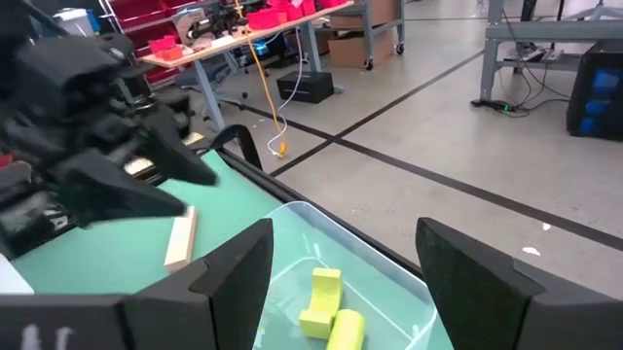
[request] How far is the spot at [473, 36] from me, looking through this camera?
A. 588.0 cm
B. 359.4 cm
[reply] B
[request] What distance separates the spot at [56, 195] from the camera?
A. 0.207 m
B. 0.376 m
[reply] A
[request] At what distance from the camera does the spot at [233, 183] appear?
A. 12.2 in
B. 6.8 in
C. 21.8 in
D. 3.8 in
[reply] C
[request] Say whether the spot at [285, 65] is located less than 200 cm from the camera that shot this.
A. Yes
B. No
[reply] B
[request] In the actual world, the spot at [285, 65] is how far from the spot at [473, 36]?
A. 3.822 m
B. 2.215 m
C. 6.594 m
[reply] B
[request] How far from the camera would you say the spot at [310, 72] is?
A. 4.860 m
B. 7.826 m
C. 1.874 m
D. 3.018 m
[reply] D
